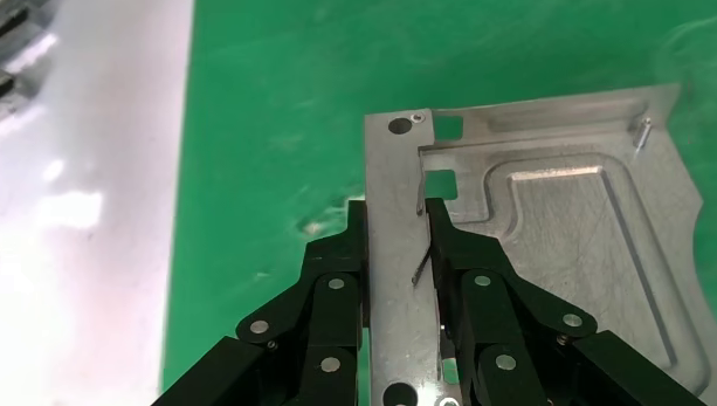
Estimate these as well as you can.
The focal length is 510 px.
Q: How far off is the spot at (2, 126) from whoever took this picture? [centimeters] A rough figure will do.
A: about 56 centimeters
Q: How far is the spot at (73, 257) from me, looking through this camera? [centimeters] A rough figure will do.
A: about 45 centimeters
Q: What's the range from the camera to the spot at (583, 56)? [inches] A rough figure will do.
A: about 8 inches
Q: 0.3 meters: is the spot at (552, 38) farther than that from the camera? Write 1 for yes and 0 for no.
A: 0
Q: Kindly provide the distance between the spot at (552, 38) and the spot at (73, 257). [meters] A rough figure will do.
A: about 0.42 meters
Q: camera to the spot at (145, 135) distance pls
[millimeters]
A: about 463 millimeters
